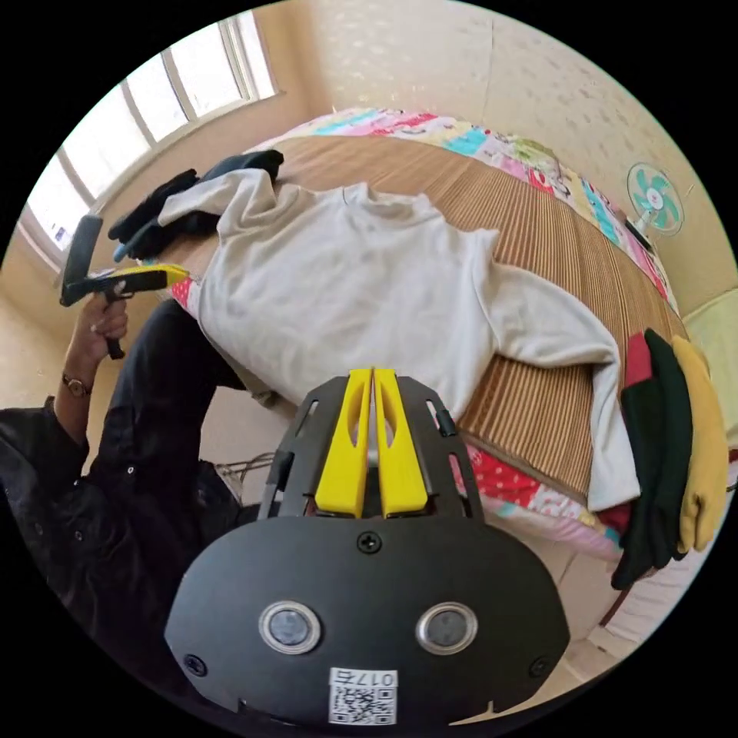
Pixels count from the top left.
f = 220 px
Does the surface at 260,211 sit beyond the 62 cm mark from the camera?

nope

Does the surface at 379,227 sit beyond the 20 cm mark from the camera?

yep

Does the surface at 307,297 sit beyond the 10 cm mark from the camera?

yep

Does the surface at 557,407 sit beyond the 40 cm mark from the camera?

nope

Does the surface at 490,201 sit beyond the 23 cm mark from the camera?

yep

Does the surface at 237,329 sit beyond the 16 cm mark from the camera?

yep

